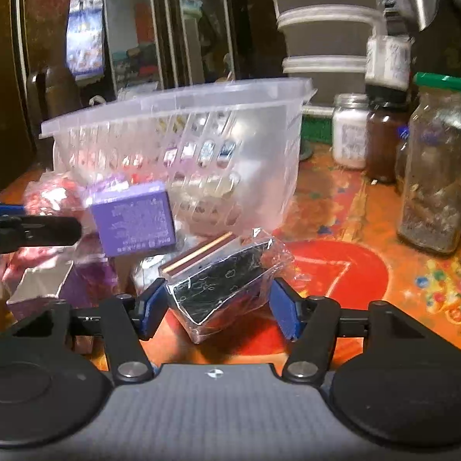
Q1. I need the width of the purple box at (x=133, y=219). Answer in inches. A rough figure will do. Reply in plain English.
A1. Approximately 2 inches.

Q2. Where along the depth axis is the purple box at (x=133, y=219), counting from the camera? Answer in inches. A rough figure will do. Reply in plain English.
A2. That's 7 inches.

